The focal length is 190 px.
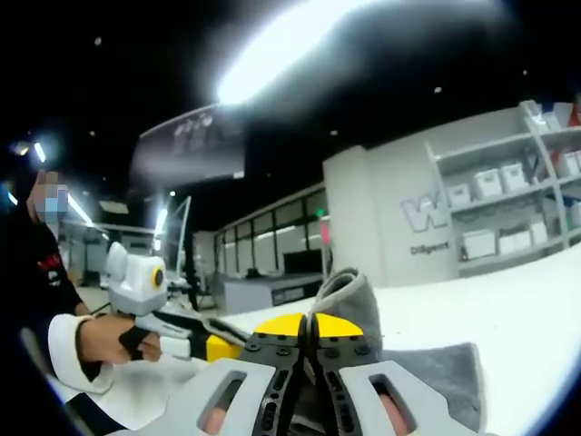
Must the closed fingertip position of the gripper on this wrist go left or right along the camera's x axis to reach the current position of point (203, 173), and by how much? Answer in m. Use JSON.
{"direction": "left", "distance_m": 0.325}

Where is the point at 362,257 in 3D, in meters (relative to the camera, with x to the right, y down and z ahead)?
(0.809, 0.427, 2.517)

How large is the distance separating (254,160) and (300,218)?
163.6cm

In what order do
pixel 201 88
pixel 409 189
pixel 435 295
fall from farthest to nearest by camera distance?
1. pixel 409 189
2. pixel 201 88
3. pixel 435 295

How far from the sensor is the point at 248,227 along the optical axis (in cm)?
529.1

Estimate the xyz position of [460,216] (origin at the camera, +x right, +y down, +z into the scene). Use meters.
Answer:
(1.993, -0.121, 1.839)

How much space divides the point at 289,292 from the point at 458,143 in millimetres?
3133

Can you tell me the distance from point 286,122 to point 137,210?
4338mm

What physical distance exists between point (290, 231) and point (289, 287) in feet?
7.13

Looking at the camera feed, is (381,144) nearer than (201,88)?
No

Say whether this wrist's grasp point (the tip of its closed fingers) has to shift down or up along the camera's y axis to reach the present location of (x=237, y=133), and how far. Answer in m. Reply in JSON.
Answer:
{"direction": "up", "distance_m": 0.354}

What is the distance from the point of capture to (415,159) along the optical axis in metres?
2.32

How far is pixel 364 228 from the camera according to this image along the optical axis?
2552mm

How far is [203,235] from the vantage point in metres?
5.25

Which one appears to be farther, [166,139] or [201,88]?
[201,88]

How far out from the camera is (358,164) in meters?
2.71

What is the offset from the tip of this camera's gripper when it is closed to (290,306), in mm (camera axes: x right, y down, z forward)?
(-64, 269, 603)

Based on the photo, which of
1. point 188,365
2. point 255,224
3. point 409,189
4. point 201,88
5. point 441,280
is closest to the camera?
point 188,365

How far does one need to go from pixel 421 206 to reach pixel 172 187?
2644mm

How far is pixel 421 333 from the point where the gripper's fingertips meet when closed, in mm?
307

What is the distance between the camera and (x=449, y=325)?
0.871 ft

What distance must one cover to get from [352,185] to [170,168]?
2.53 meters

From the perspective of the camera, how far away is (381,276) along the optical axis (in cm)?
237.1

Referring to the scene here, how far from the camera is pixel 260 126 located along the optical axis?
246.8 centimetres

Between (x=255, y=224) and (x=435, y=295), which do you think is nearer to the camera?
(x=435, y=295)

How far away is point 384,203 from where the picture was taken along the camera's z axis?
8.480 ft

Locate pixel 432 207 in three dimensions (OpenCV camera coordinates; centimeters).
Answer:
(170.3, -24.5, 212.2)
